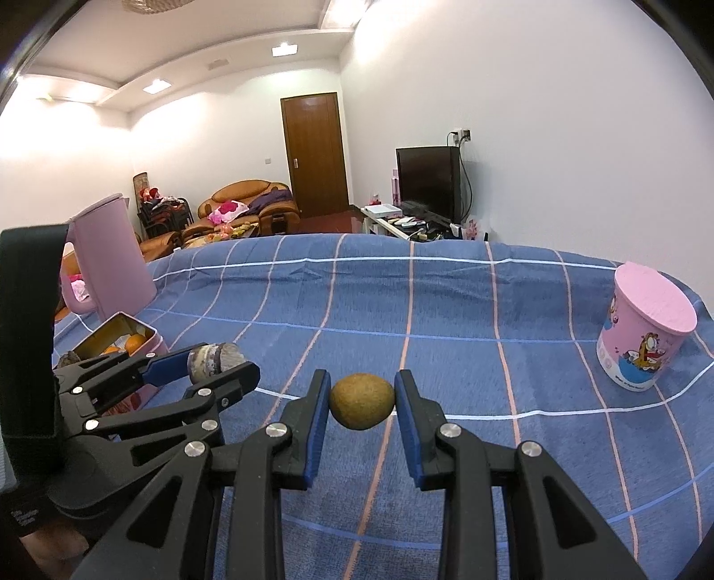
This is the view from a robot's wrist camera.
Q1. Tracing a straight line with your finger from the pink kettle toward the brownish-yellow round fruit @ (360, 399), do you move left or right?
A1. Right.

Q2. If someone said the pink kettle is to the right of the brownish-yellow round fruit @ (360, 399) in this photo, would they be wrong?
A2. Yes.

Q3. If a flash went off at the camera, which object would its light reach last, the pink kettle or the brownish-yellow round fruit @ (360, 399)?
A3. The pink kettle.

